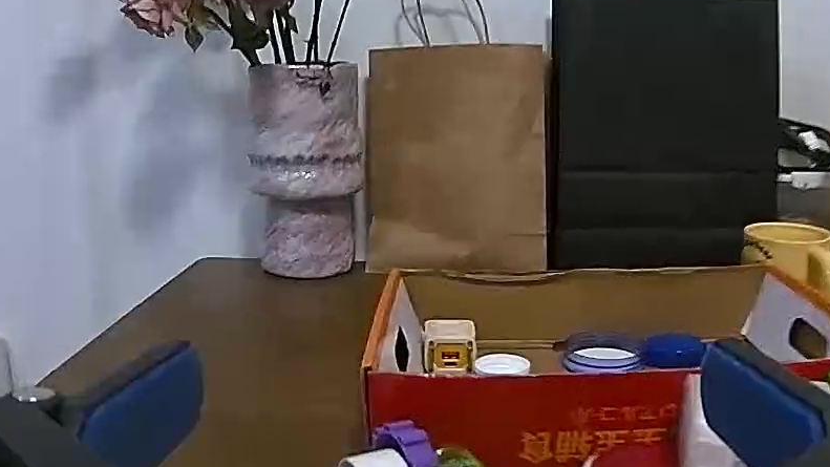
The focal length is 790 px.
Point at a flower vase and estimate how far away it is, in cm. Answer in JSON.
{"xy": [310, 147], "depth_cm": 84.1}
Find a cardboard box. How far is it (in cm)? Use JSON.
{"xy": [525, 426], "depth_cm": 42.5}
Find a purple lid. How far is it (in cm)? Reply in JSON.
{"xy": [403, 436], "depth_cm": 38.7}
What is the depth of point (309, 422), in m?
0.51
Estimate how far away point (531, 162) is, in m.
0.88
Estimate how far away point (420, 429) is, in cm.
39.6
